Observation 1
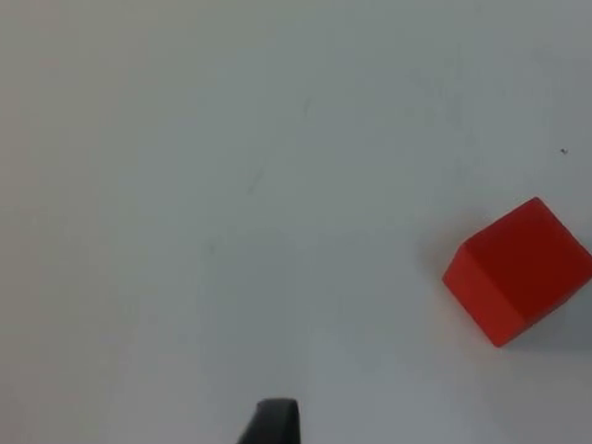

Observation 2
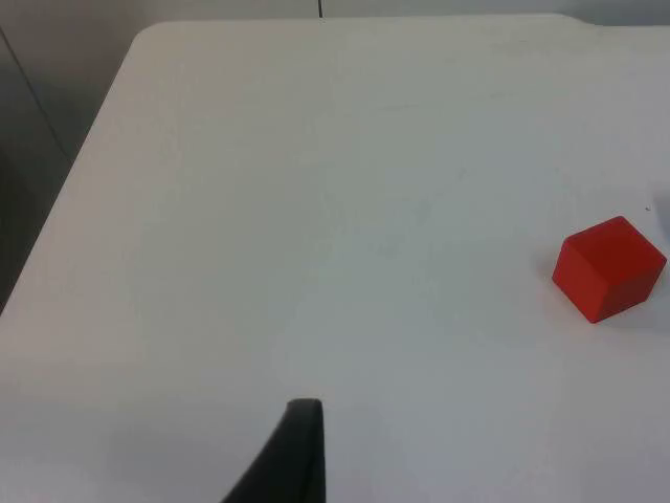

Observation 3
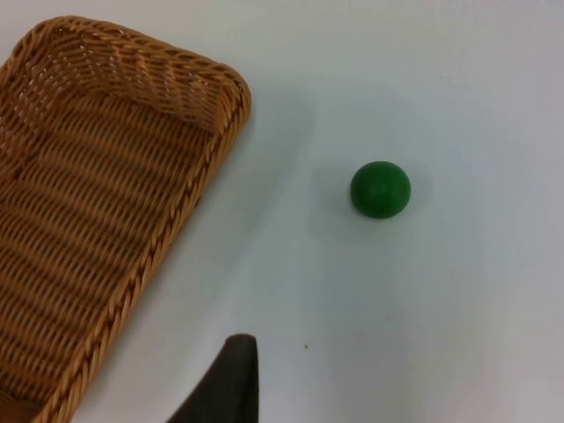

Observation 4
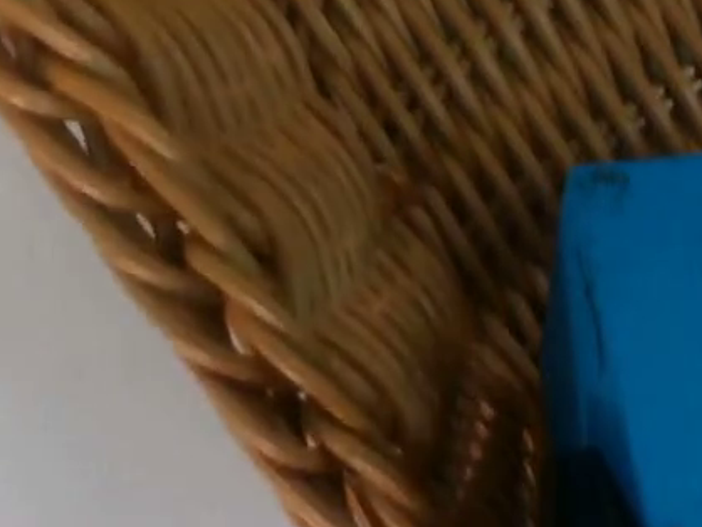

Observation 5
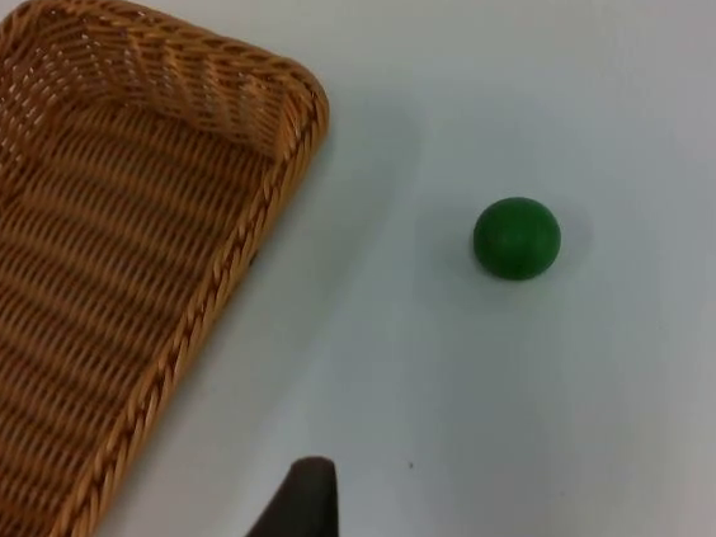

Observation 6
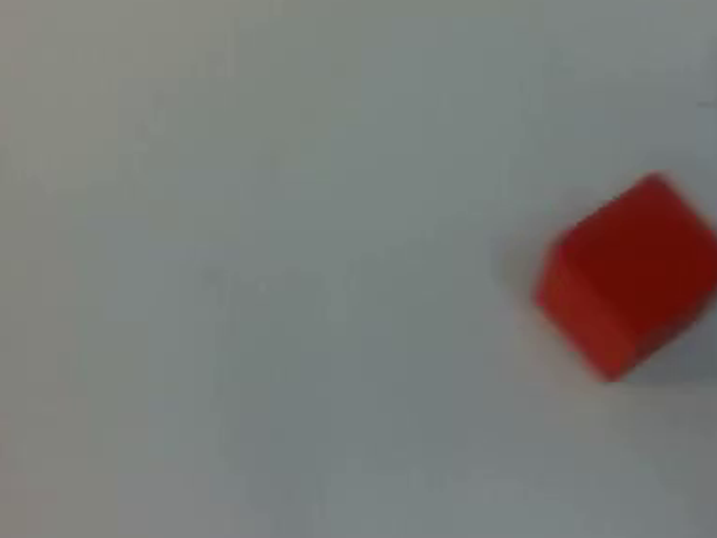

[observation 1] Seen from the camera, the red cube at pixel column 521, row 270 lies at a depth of 35.9 cm.
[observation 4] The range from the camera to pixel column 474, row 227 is 17.5 cm.
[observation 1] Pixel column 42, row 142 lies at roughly 44.3 cm from the camera.
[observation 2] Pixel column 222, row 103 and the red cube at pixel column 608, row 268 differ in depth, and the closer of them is the red cube at pixel column 608, row 268.
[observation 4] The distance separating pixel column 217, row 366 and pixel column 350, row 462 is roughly 2.0 cm.
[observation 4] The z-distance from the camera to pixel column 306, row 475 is 12.8 cm.
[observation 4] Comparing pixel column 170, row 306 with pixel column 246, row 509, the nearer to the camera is pixel column 170, row 306.
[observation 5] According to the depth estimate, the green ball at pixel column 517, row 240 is 38.2 cm from the camera.
